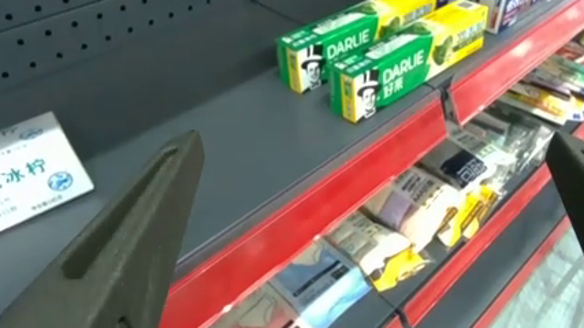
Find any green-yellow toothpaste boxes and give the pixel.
(378, 48)
